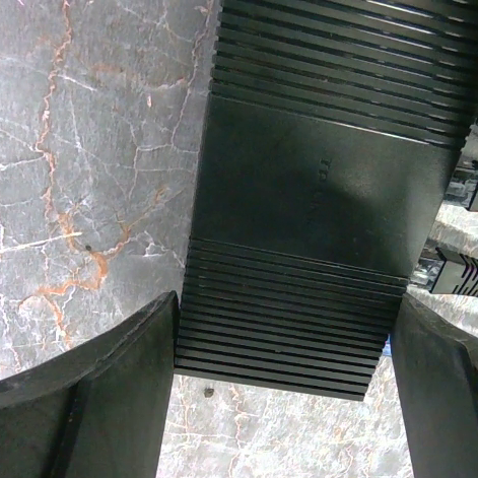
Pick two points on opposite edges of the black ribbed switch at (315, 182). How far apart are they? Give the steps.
Real span ≈ 6.4 cm
Endpoints: (199, 166), (442, 200)
Apparent span = √((442 − 199)² + (200 − 166)²) = 245 px
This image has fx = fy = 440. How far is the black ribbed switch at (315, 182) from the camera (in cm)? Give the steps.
Distance from the camera = focal length × real span ÷ apparent span = 440 × 6.4 ÷ 245 = 11.5 cm
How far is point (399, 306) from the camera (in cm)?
13.2
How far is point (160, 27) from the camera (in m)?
0.120
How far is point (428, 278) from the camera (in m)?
0.142
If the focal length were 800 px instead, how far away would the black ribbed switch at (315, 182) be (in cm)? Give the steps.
Distance from the camera = focal length × real span ÷ apparent span = 800 × 6.4 ÷ 245 = 20.9 cm
